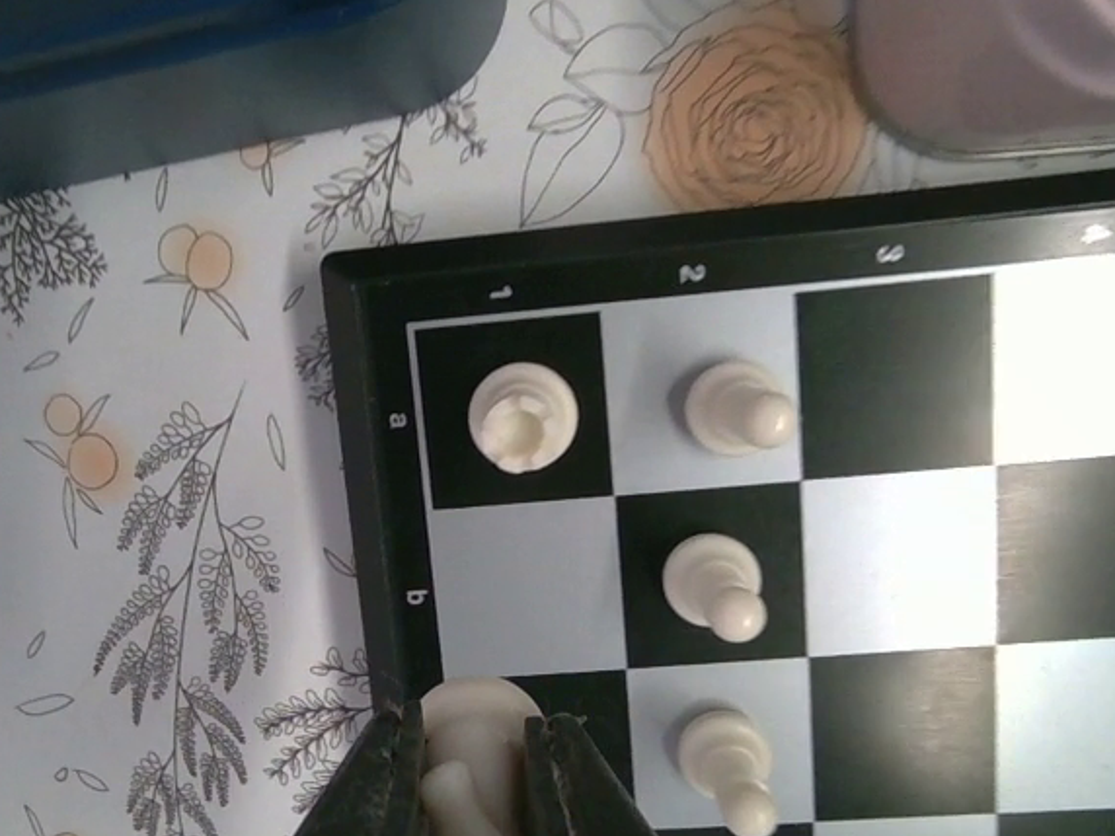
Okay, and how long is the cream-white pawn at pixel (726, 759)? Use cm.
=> Estimated 2.1 cm.
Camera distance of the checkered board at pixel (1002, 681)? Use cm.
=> Roughly 14.5 cm.
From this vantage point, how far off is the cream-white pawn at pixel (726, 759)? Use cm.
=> About 14.2 cm from the camera.
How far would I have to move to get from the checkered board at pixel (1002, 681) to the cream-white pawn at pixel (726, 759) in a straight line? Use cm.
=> Somewhere around 5.1 cm.
